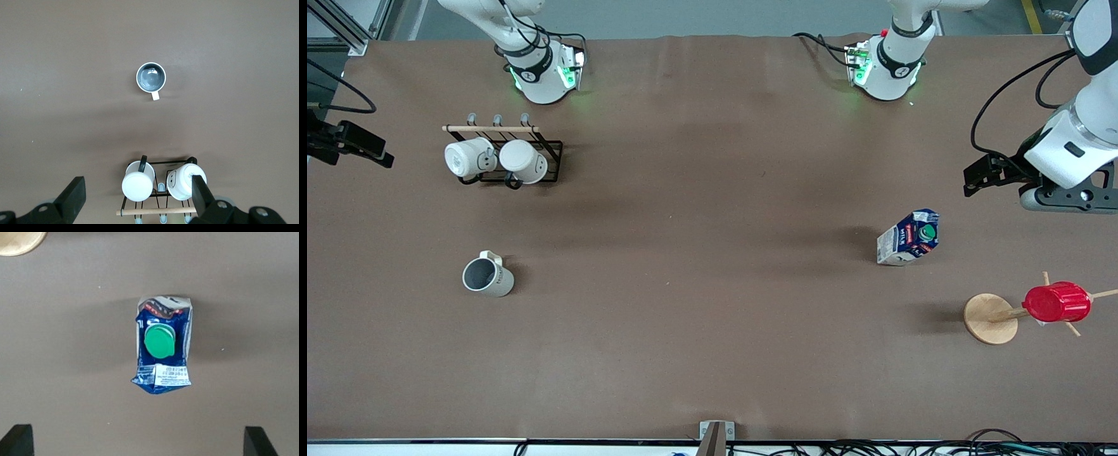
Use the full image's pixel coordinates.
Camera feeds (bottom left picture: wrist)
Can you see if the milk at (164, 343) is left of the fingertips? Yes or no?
no

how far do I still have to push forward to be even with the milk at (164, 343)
Estimated 7.5 inches.

